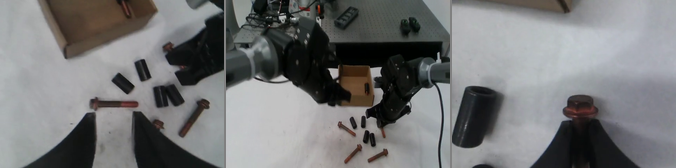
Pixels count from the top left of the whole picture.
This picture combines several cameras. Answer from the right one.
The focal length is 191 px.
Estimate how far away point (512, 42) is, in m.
0.117
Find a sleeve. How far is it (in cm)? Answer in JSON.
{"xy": [473, 117], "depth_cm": 10.7}
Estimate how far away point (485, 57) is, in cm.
11.9
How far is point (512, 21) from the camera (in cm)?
11.6
